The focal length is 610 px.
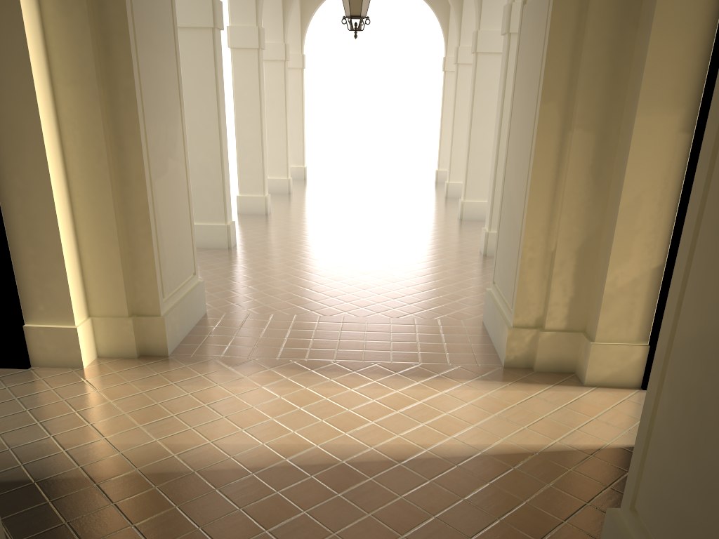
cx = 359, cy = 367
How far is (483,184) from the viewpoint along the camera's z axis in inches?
565

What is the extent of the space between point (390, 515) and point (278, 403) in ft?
6.11

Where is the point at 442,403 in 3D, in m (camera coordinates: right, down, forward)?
(0.75, 0.32, 5.56)

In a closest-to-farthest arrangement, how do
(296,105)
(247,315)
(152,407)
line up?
(152,407)
(247,315)
(296,105)

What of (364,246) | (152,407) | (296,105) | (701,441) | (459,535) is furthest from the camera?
(296,105)

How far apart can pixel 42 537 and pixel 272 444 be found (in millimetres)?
1706

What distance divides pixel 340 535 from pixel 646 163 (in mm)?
4010

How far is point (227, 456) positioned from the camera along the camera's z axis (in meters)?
4.65

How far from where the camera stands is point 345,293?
8724mm

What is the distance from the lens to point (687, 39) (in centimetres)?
484

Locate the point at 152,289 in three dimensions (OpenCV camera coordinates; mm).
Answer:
(-2103, -791, 6232)

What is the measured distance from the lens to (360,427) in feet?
16.8

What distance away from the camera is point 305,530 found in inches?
152

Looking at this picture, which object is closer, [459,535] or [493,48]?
[459,535]

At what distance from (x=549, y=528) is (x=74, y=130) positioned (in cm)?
521

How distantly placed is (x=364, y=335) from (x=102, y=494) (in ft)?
12.1

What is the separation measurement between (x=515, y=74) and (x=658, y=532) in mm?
5306

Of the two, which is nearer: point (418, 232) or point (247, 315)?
point (247, 315)

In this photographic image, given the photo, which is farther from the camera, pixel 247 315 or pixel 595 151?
pixel 247 315

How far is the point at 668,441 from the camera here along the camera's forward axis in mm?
2852

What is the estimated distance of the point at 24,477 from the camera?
4.34 meters

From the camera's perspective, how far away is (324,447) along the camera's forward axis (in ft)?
15.7

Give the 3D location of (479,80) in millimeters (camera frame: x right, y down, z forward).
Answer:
(2629, -6309, 13502)
